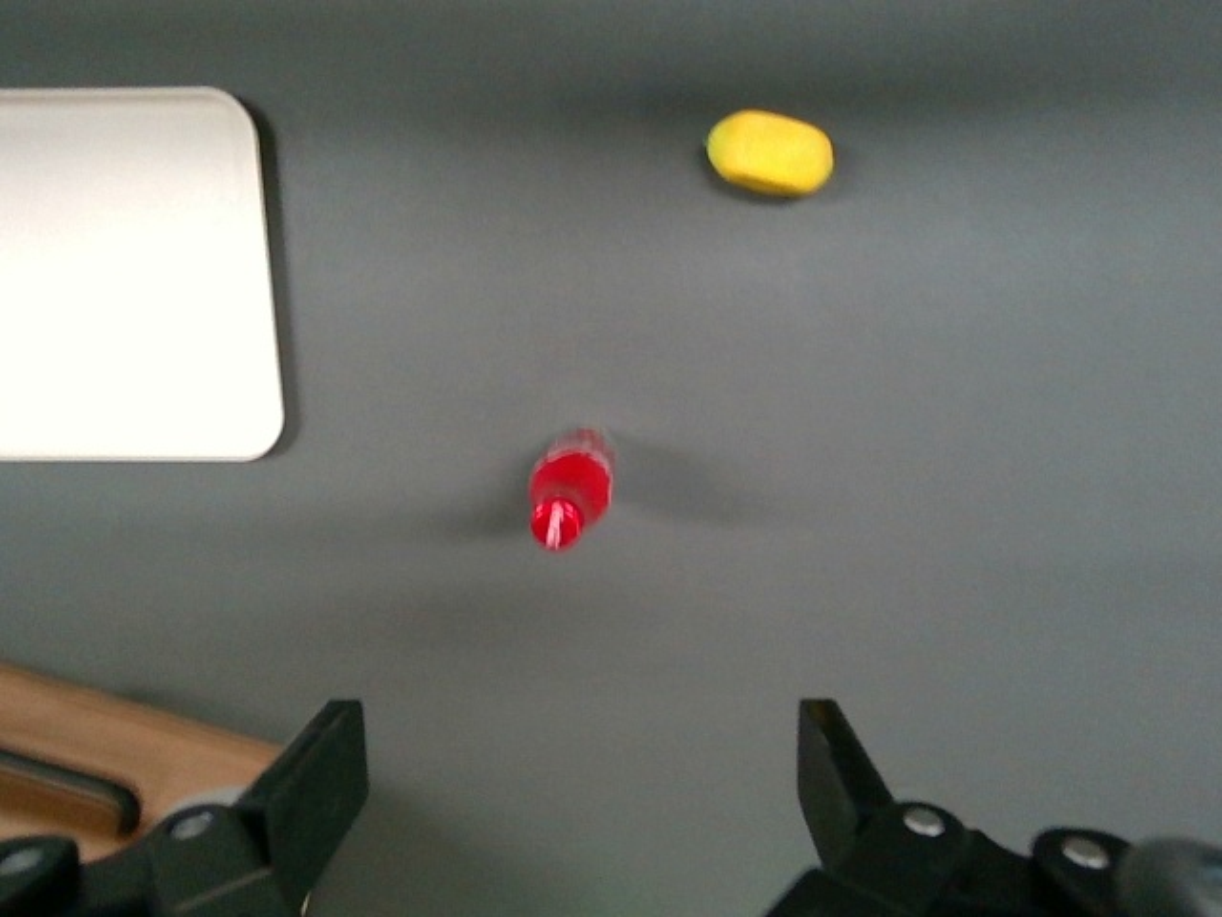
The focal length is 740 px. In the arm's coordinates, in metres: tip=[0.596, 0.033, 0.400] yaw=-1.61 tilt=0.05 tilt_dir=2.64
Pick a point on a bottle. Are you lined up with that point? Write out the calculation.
Bottle: at (569, 478)
Spot straight below the gripper: (622, 432)
Error right in the image ≈ -0.028 m
Error up in the image ≈ -0.006 m
Image right, in the arm's axes = (cos(yaw), sin(yaw)) = (cos(-1.61), sin(-1.61)) = (-0.039, -0.999)
Image up, in the arm's axes = (-sin(yaw), cos(yaw)) = (0.999, -0.039)
Move = error right × image right + error up × image up = -0.028 × (-0.039, -0.999) + (-0.006) × (0.999, -0.039) = (-0.005, 0.028) m
Goal = tip + move = (0.596, 0.033) + (-0.005, 0.028) = (0.591, 0.061) m
Distance to move = √((-0.005)² + 0.028²) = 0.028 m
Lined up (within 0.02 m)? 0.028 ≥ 0.02, so no
